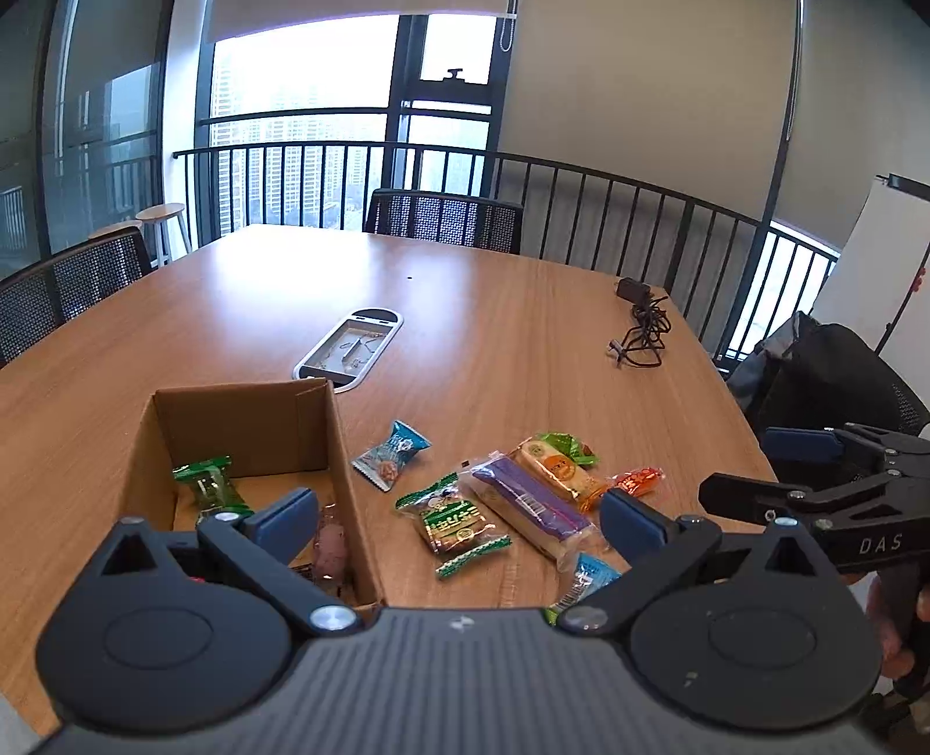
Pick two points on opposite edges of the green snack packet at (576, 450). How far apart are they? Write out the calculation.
True size ~ 6.0 cm
Edges: (547, 432), (596, 462)
Size in the image = sqrt((596 - 547)**2 + (462 - 432)**2) = 57 px
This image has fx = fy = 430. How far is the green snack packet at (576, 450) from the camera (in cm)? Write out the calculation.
Distance = focal length * true size / size in the image = 430 * 6.0 / 57 = 45.3 cm
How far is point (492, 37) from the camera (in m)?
1.488
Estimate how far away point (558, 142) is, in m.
1.602
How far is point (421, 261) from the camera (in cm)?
93.0
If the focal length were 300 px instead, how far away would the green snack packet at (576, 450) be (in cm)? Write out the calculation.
Distance = focal length * true size / size in the image = 300 * 6.0 / 57 = 31.6 cm
